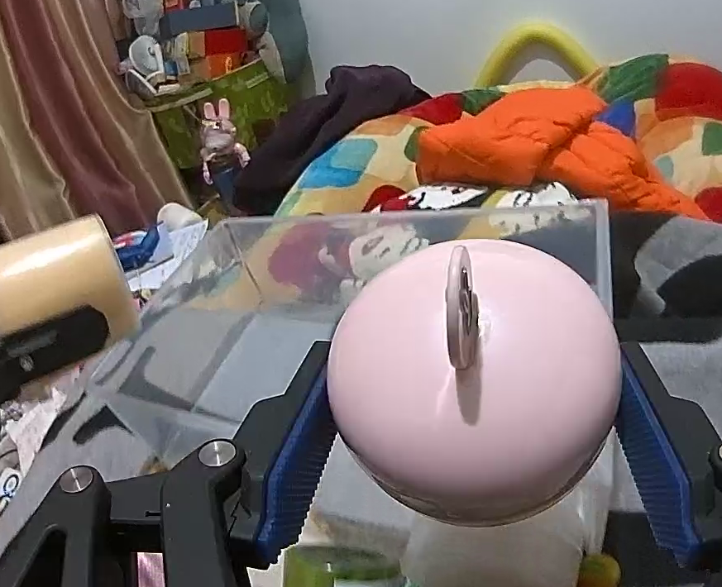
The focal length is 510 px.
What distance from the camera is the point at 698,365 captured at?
0.214m

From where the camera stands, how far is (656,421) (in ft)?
0.254

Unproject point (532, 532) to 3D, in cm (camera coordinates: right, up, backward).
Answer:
(5.1, -8.0, -14.7)

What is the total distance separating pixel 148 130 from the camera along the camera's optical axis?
180.4 centimetres

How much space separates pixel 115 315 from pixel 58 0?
1.950 m

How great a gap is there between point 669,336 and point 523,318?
0.680ft

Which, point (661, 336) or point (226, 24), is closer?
point (661, 336)

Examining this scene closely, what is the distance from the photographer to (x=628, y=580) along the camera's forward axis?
167 millimetres

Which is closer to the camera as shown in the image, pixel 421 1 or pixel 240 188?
pixel 240 188

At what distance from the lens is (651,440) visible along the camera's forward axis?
0.251ft

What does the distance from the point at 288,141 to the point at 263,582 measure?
909 mm

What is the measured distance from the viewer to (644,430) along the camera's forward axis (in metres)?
0.080

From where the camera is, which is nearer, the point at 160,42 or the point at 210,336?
the point at 210,336

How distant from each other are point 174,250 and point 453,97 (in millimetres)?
632

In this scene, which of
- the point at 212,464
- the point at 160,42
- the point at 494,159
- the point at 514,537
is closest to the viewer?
the point at 212,464

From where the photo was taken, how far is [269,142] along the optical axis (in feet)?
3.388

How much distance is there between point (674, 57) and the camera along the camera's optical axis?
731 mm

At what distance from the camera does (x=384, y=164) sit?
0.852 metres

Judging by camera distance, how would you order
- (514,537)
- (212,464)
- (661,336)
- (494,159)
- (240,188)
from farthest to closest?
(240,188), (494,159), (661,336), (514,537), (212,464)

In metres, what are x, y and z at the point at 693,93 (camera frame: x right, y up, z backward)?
(0.535, 0.323, -0.658)

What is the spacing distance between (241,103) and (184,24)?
36.6 centimetres

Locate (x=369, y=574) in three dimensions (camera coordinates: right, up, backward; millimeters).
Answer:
(-2, -93, -152)

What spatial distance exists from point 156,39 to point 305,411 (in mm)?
2191
